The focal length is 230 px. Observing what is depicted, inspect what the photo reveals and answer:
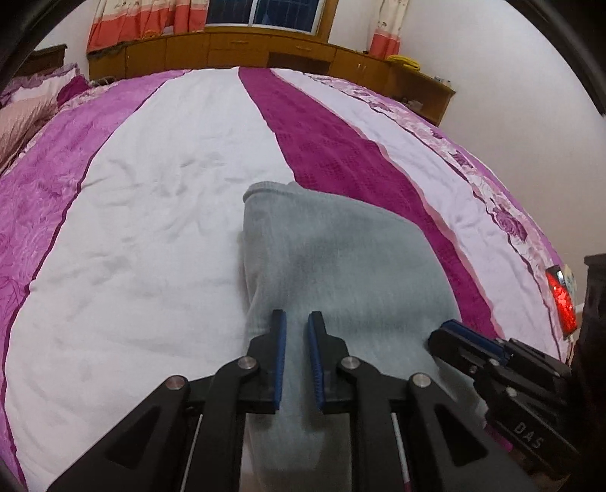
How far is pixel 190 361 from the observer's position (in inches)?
4.59

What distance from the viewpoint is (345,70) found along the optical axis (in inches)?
65.28

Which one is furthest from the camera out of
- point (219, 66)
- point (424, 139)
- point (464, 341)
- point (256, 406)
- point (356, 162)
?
point (219, 66)

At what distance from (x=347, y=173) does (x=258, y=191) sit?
162 mm

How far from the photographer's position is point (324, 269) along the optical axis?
0.132 m

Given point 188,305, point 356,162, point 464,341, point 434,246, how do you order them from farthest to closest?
point 356,162, point 434,246, point 188,305, point 464,341

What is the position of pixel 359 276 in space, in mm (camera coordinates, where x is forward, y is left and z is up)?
(135, -40, -11)

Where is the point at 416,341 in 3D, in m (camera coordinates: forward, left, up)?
(0.123, -0.077, -0.052)

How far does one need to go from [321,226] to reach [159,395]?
4.79 inches

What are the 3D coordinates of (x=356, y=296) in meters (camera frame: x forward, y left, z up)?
(0.130, -0.037, -0.022)

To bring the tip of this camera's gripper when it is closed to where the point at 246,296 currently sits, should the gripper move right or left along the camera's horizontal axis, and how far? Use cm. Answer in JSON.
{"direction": "left", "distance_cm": 3.1}

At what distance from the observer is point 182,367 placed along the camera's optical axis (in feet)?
0.372

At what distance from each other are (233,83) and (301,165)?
0.589 m

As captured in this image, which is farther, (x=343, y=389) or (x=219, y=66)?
(x=219, y=66)

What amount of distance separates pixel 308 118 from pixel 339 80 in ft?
3.658

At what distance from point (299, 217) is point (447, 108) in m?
2.275

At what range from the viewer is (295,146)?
0.971 feet

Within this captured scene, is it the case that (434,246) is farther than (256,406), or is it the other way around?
(434,246)

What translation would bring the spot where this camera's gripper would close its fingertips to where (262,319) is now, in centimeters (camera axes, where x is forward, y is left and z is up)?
(-1.4, 1.6, 0.3)

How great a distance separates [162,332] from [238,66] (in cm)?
222.6

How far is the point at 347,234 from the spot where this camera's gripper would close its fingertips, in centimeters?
6.2

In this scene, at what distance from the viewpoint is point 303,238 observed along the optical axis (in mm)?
134

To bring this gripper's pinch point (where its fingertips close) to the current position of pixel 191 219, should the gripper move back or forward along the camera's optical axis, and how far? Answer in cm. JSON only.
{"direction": "forward", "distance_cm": 5.6}

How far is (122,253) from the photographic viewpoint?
0.153m

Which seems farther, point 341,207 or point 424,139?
point 424,139

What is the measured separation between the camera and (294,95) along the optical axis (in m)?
0.533

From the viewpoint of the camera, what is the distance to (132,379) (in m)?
0.099
